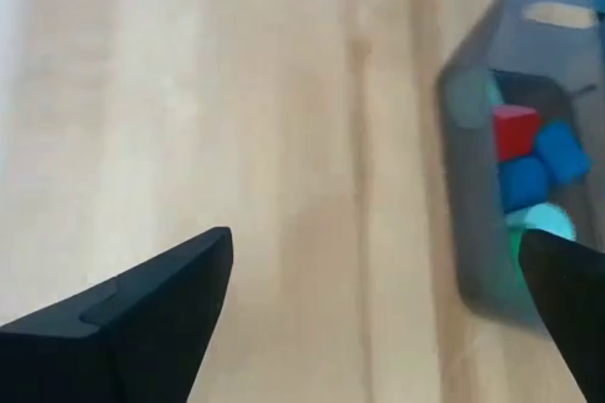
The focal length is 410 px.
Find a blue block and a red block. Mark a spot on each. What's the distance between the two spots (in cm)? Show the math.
Blue block: at (556, 149), depth ~ 26.9 cm
Red block: at (518, 121), depth ~ 25.5 cm
Gap across the image ~ 3.6 cm
Depth gap = 26.9 - 25.5 = 1.4 cm
Straight-line distance = sqrt(gap across the image**2 + depth gap**2) = sqrt(3.6**2 + 1.4**2) = 3.9 cm
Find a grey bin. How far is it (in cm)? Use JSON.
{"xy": [563, 70], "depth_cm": 31.7}
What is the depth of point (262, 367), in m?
0.207
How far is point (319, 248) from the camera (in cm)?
23.1
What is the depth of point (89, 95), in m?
0.213
